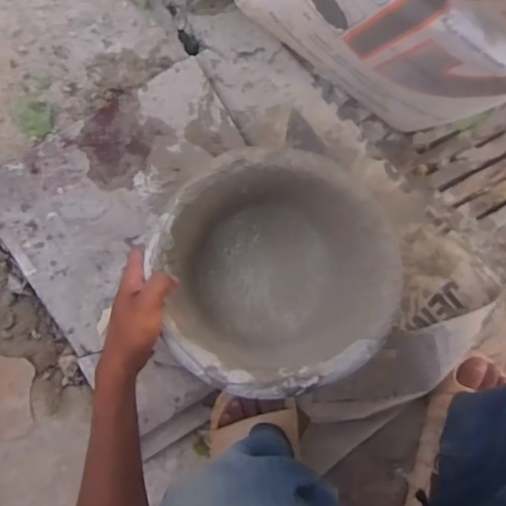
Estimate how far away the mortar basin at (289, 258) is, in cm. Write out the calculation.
Endpoints: (144, 273), (401, 273)
Actual size ≈ 29.5 cm
Size in pixels = 401 - 144 = 257 px
Focal length ≈ 540 px
Distance = focal length × actual size / size in pixels = 540 × 29.5 / 257 = 62.0 cm
